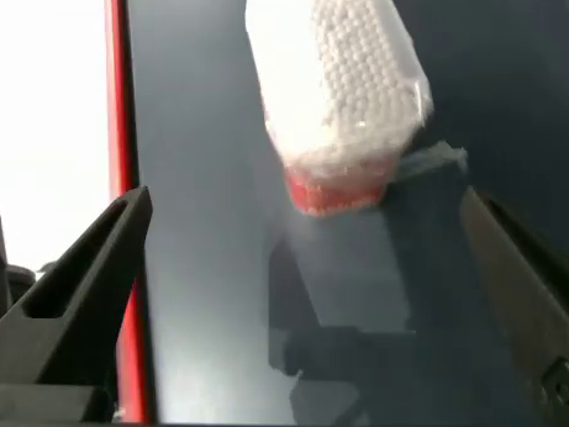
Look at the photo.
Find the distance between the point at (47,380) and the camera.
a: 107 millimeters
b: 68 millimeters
b
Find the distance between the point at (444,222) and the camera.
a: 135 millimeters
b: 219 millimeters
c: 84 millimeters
b
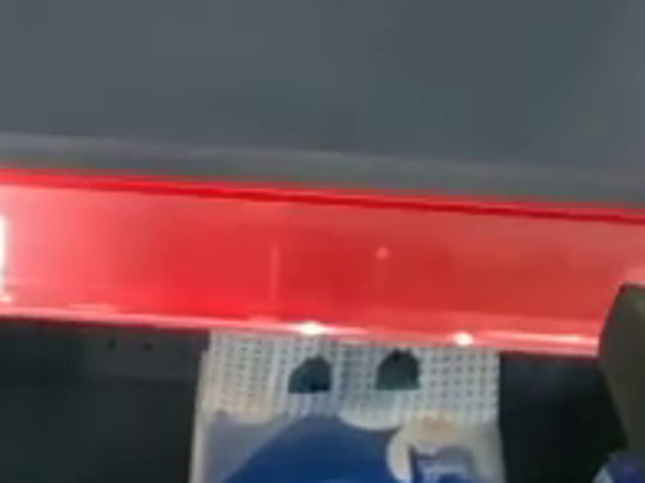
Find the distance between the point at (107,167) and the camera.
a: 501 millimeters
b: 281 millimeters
b
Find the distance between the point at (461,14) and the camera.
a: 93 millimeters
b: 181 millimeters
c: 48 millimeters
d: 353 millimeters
d
